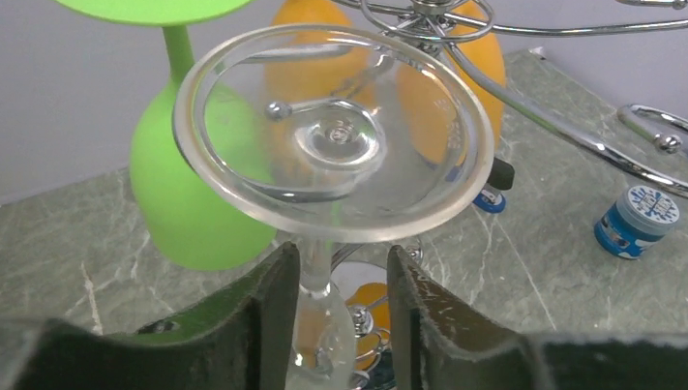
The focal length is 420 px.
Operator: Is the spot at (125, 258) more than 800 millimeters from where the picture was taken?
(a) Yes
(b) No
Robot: (b) No
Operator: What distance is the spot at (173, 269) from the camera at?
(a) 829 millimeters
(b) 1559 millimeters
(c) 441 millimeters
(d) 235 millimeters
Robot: (c) 441 millimeters
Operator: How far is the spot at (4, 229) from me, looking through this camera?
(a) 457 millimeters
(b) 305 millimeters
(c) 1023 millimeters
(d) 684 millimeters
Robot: (a) 457 millimeters
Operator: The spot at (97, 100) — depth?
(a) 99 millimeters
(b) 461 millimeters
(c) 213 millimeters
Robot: (b) 461 millimeters
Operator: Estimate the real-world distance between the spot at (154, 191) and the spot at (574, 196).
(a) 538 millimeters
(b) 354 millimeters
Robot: (a) 538 millimeters
